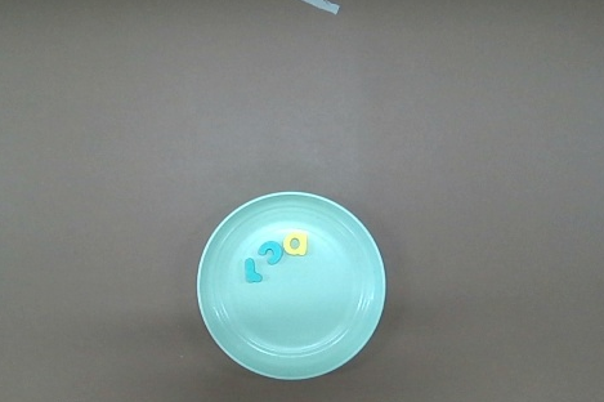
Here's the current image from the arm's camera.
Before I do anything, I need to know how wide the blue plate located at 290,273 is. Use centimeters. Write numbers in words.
twenty centimetres
